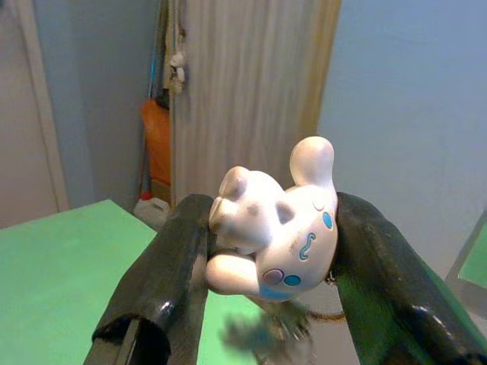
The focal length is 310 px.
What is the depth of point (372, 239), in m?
0.071
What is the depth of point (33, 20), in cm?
84.2
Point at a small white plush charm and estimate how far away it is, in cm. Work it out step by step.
Location: (281, 231)
Opposite edges: (210, 218), (334, 218)
Size in the image = 334 - 210 = 124 px
Real size ≈ 3.3 cm
Distance from the camera = focal length × real size / size in the image = 310 × 3.3 / 124 = 8.2 cm
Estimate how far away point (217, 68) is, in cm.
83.4
